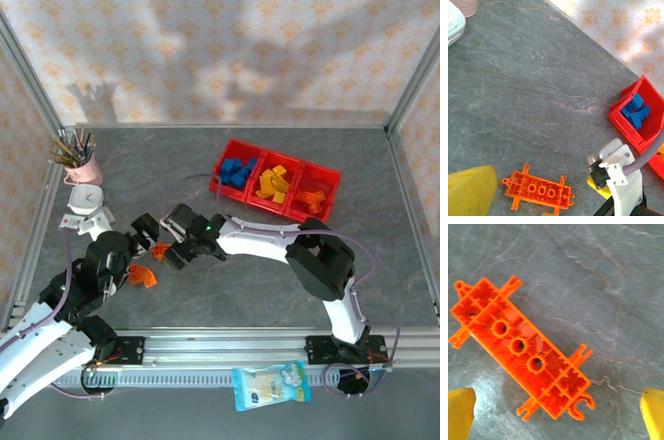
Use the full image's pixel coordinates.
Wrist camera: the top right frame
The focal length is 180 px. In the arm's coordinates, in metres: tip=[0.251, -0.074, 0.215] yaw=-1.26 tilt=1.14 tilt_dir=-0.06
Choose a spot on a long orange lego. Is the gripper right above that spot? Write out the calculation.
Long orange lego: at (538, 191)
Where the gripper would land: (489, 201)
Error right in the image ~ 0.058 m
Error up in the image ~ 0.014 m
Image right, in the arm's axes = (cos(yaw), sin(yaw)) = (cos(-1.26), sin(-1.26)) = (0.306, -0.952)
Image up, in the arm's axes = (-sin(yaw), cos(yaw)) = (0.952, 0.306)
Move = error right * image right + error up * image up = 0.058 * (0.306, -0.952) + 0.014 * (0.952, 0.306) = (0.031, -0.051) m
New position = tip + move = (0.251, -0.074) + (0.031, -0.051) = (0.282, -0.125) m
Length of the move = sqrt(0.031**2 + (-0.051)**2) = 0.060 m
Lined up (within 0.02 m)? 0.060 >= 0.02, so no
